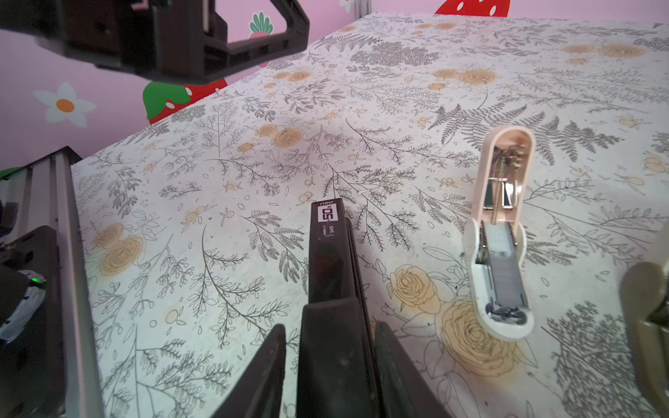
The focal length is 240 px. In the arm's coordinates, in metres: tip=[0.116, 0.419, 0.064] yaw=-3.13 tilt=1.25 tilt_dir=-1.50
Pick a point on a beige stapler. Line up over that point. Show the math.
Beige stapler: pixel (493, 238)
Where the gripper would land: (327, 336)
Gap right in the image ≈ 0.098 m
Gap up in the image ≈ 0.054 m
Image right, in the arm's axes = (cos(yaw), sin(yaw)) = (cos(-3.13), sin(-3.13)) = (-1.000, -0.012)
Image up, in the arm's axes = (-sin(yaw), cos(yaw)) = (0.012, -1.000)
Move = gap right × image right + gap up × image up = 0.098 × (-1.000, -0.012) + 0.054 × (0.012, -1.000) = (-0.097, -0.055) m
Target = tip + move = (0.116, 0.419) + (-0.097, -0.055) = (0.019, 0.364) m
Length of the move = √((-0.097)² + (-0.055)²) = 0.112 m
Lined up before moving (within 0.02 m)? 0.112 ≥ 0.02, so no
